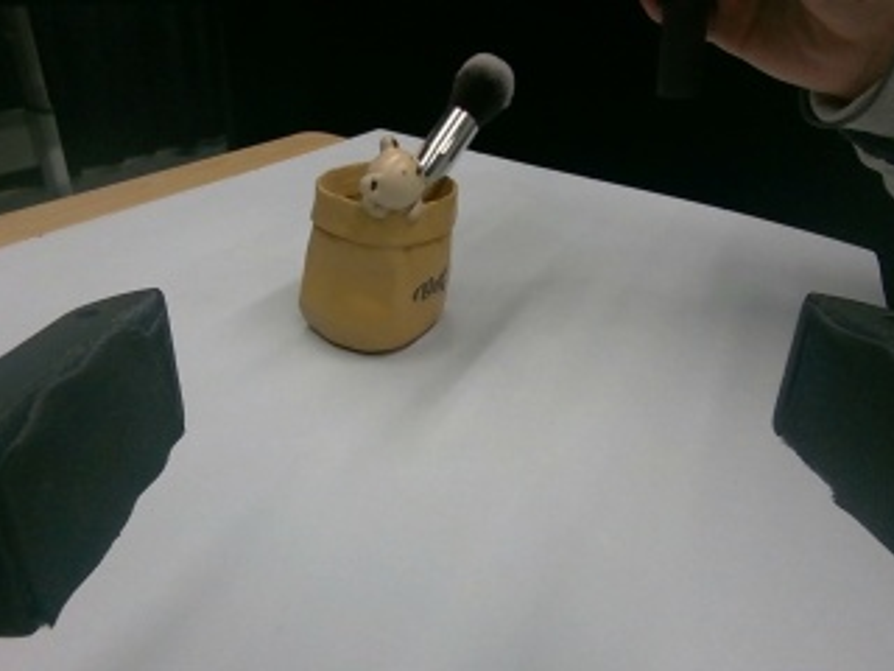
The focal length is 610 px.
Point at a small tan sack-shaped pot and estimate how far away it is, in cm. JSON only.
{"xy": [375, 258], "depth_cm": 28.9}
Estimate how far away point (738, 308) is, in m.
0.402
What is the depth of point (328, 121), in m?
1.272
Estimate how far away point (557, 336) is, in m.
0.349
